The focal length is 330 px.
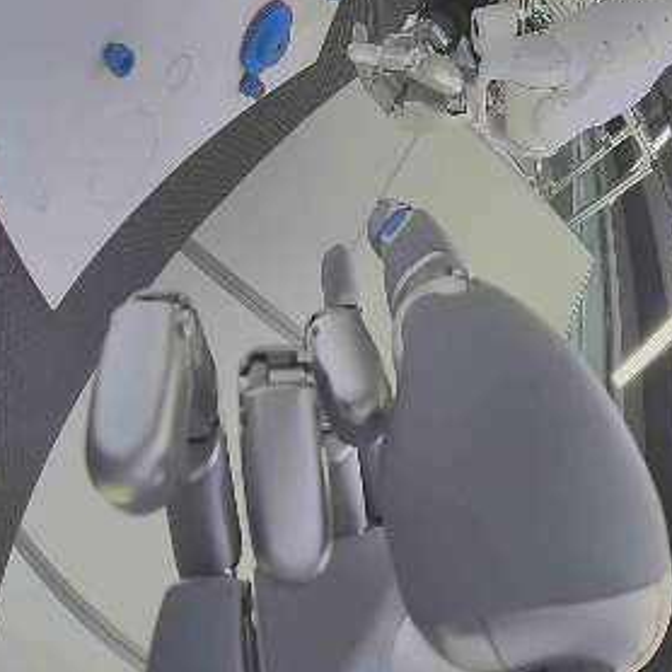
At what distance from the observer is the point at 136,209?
10.89 inches

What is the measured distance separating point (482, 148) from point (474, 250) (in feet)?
1.155

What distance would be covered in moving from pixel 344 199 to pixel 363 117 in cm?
28.3

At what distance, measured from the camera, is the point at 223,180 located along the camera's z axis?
42.3 cm

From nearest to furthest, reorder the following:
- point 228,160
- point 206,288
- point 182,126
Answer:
point 182,126 < point 228,160 < point 206,288

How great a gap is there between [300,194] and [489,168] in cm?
76.0

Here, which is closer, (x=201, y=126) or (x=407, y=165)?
(x=201, y=126)

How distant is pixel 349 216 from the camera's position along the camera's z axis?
1079 mm

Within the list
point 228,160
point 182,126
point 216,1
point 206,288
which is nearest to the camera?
point 216,1

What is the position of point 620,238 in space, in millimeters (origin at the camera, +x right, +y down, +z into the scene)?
(2149, -626, 1814)

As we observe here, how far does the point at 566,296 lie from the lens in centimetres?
120.1

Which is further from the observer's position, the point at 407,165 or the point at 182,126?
the point at 407,165

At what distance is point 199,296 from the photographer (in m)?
0.965

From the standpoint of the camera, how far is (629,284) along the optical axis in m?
1.680

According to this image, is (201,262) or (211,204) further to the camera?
(201,262)

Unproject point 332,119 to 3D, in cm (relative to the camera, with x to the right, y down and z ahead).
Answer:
(-3.8, -61.5, 108.1)

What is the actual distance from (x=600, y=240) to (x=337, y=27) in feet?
8.076

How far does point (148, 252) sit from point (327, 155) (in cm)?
85.7

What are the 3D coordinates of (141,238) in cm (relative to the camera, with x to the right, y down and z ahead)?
(-20.7, -7.8, 31.4)

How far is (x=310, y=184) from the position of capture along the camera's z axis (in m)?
1.058

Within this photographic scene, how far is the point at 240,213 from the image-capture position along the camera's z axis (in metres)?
1.011

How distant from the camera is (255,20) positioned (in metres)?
0.238

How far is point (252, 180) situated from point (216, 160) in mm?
699
